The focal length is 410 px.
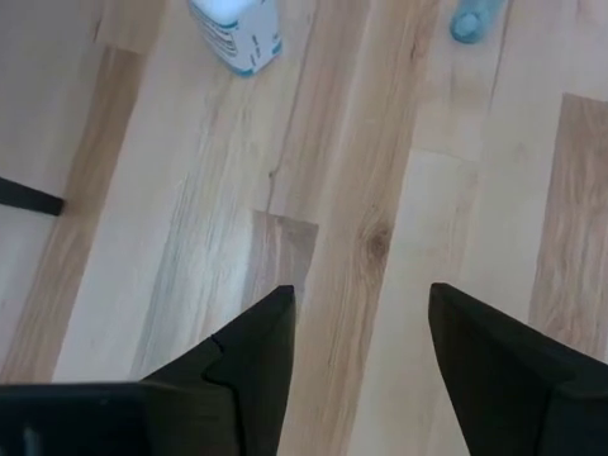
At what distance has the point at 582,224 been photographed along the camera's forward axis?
23.6cm

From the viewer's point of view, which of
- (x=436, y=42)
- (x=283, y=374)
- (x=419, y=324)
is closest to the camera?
(x=283, y=374)

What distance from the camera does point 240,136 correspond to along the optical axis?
257mm

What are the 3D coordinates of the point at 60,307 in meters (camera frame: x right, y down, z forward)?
(-0.144, 0.047, 0.247)

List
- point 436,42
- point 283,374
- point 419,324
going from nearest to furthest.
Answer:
point 283,374
point 419,324
point 436,42

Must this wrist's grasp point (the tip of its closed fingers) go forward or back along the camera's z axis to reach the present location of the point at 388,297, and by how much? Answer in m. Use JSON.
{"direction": "forward", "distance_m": 0.128}

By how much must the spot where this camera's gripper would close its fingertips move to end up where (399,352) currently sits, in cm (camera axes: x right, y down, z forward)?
(3.9, 5.1, 12.3)

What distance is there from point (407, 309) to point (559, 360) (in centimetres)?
17.5

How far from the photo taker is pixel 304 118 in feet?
0.84

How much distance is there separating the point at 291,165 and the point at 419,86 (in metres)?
0.10

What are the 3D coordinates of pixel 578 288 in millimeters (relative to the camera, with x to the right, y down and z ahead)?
(161, 35, 230)

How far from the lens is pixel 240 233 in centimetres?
24.8

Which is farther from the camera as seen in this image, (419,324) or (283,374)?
(419,324)

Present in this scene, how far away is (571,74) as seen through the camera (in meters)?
0.25

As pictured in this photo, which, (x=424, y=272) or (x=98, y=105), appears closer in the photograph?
(x=424, y=272)

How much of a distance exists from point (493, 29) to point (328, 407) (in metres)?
0.25

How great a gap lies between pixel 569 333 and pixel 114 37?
335 mm

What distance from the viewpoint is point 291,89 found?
0.26 metres

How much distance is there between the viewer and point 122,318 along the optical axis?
0.802 feet

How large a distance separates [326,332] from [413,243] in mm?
73

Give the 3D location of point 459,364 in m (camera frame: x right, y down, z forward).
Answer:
(0.033, 0.029, 0.086)

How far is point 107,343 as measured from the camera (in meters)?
0.24

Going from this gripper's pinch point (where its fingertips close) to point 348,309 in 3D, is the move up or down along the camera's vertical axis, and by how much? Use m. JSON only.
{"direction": "down", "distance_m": 0.027}

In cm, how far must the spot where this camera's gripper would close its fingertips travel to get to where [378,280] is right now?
13.4

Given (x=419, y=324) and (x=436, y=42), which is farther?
(x=436, y=42)

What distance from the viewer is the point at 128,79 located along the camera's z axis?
26.7 cm

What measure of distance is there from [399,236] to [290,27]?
0.497 feet
